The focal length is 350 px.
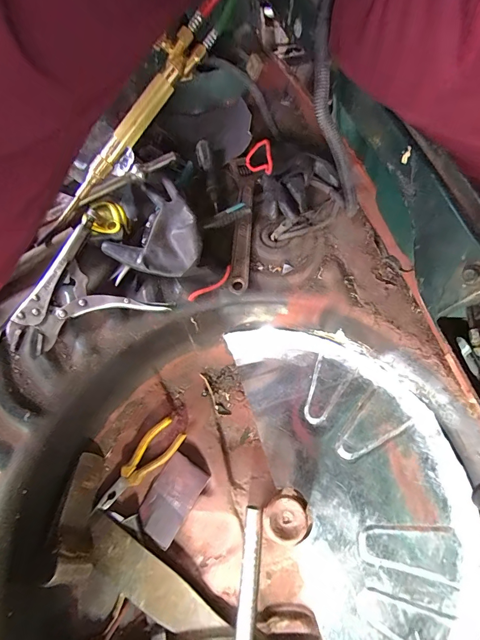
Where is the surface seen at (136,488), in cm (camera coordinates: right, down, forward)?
(-15.9, 25.9, 53.4)

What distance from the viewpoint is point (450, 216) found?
0.897 ft

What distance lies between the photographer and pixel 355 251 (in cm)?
54.2

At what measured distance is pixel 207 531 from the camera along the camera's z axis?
1.645ft

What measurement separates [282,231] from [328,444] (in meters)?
0.34

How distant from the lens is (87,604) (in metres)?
0.47

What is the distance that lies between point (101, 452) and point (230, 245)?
1.255ft

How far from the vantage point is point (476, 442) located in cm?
46.2

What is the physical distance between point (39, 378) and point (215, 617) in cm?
39.6

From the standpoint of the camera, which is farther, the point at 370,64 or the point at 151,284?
the point at 151,284

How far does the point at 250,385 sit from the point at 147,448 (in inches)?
7.58

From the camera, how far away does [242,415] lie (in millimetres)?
587

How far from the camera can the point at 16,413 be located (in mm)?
448

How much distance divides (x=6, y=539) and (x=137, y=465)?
177mm

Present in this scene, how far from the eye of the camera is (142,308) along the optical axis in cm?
49.0

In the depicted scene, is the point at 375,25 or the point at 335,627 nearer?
the point at 375,25

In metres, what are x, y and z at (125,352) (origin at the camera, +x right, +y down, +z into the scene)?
(-0.166, 0.047, 0.507)

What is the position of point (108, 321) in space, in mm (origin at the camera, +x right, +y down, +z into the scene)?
(-187, 2, 496)

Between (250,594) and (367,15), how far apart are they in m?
0.61

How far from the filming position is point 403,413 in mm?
544
